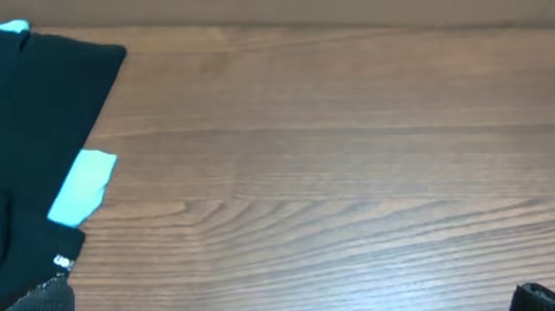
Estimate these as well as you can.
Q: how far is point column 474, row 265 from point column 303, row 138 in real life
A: 217 millimetres
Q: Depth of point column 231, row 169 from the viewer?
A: 493 millimetres
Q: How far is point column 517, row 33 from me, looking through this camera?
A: 596 millimetres
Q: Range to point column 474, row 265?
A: 435 millimetres
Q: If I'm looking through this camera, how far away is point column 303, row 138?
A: 512 millimetres
